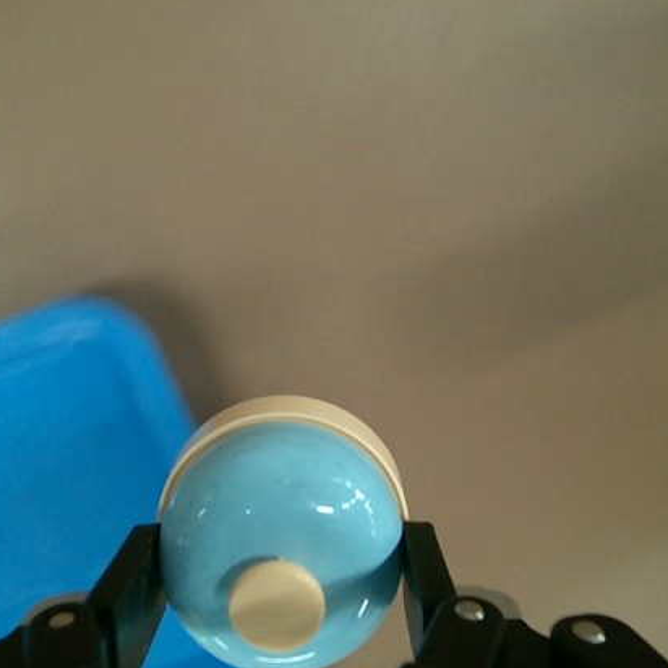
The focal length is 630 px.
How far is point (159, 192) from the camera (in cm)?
29.0
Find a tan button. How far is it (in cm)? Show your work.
Pixel: (278, 603)
Edges: (229, 605), (325, 605)
Apparent span = 325 - 229 = 96 px
Actual span ~ 2.0 cm
Distance from the camera = focal length * actual span / apparent span = 630 * 2.0 / 96 = 13.1 cm
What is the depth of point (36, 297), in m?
0.296
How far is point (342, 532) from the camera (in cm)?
13.6
